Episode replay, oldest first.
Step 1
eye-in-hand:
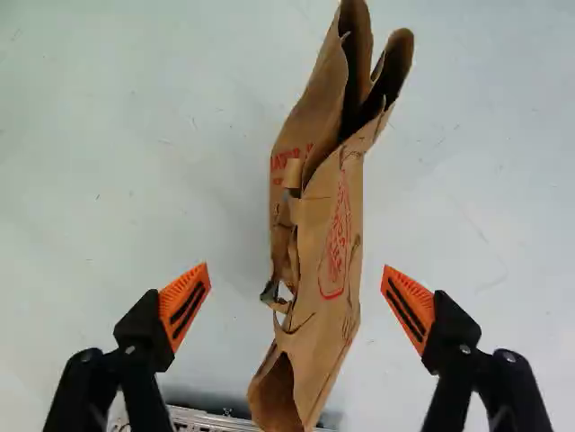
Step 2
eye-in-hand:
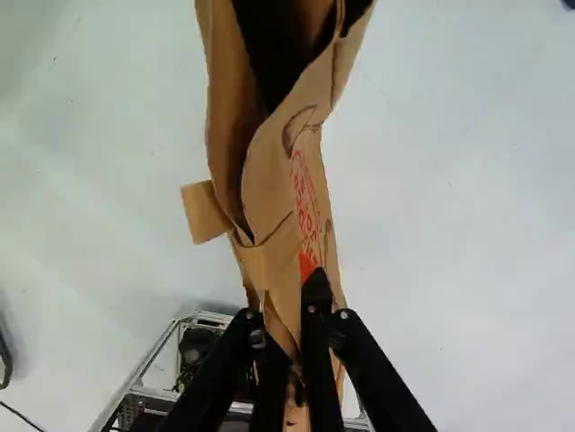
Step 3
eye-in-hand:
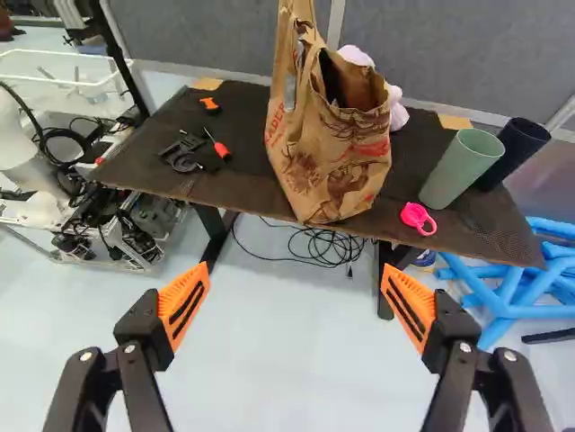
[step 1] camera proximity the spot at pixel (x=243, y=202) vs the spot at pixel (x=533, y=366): the spot at pixel (x=243, y=202)
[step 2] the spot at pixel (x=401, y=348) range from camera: 78.6 cm
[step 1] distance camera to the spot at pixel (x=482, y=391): 10.2 cm
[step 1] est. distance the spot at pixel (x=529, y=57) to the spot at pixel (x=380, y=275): 54.5 cm
